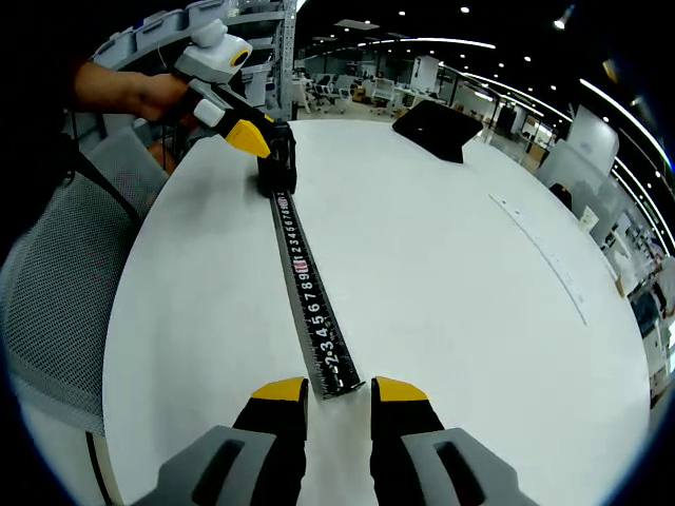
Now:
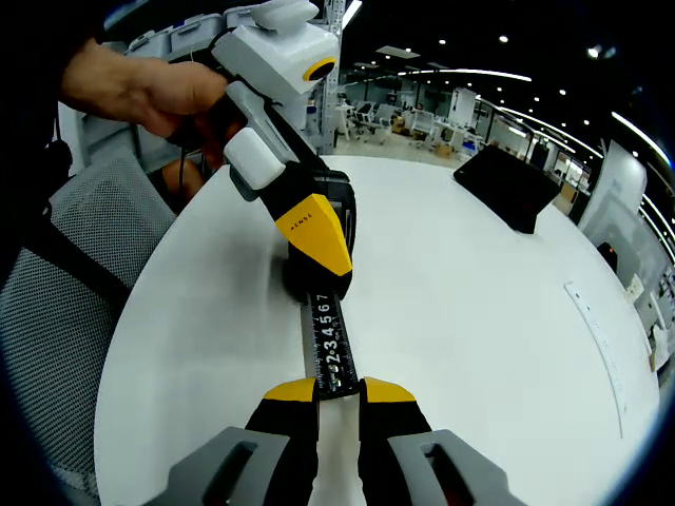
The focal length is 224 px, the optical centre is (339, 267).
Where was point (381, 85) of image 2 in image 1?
[340, 57]
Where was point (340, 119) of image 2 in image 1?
[299, 93]
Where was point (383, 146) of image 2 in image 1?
[343, 114]
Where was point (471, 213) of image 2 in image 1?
[402, 149]
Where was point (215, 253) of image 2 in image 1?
[206, 186]
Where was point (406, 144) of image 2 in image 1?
[367, 112]
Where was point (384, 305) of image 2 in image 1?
[321, 194]
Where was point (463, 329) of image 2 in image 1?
[380, 206]
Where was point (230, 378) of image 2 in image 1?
[222, 239]
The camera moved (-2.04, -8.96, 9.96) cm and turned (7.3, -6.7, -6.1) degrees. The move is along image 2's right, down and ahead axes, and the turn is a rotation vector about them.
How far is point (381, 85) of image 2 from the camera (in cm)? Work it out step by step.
Match in image 1: (340, 57)
Lens distortion: too large to triangulate
Depth by eye: about 400.1 cm
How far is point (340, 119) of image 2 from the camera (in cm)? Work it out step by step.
Match in image 1: (299, 93)
Lens distortion: too large to triangulate
Depth by eye: about 328.6 cm
